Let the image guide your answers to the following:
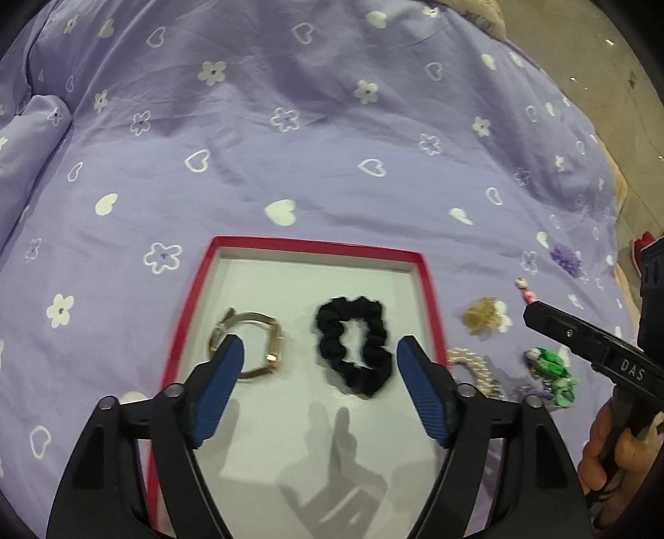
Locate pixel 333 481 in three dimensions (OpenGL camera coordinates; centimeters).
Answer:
(0.9, -14.8, -13.6)

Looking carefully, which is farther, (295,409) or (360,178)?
(360,178)

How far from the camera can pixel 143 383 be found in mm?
154

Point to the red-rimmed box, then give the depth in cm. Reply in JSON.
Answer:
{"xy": [195, 290], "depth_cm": 20.1}

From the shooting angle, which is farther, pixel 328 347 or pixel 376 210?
pixel 376 210

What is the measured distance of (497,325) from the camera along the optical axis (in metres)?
0.225

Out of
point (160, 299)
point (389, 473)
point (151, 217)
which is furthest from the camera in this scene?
point (151, 217)

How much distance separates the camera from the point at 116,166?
0.264 m

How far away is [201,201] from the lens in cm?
27.0

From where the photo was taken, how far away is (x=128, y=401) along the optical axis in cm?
14.2

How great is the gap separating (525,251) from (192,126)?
0.528 meters

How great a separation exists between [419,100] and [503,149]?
20.4 centimetres

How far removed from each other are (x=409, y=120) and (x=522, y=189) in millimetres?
294

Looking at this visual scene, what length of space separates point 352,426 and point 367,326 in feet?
0.264

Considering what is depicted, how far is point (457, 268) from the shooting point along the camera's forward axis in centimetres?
26.9

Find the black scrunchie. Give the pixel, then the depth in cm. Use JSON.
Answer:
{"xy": [353, 344], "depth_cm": 20.7}

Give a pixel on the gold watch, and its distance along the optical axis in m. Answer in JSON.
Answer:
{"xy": [253, 348], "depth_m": 0.196}

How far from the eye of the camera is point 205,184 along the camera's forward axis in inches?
11.08

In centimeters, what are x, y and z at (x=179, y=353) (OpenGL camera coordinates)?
(-10.8, -6.2, -17.0)

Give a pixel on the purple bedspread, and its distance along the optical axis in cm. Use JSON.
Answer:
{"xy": [291, 145], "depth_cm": 32.0}

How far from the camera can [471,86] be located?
0.320m
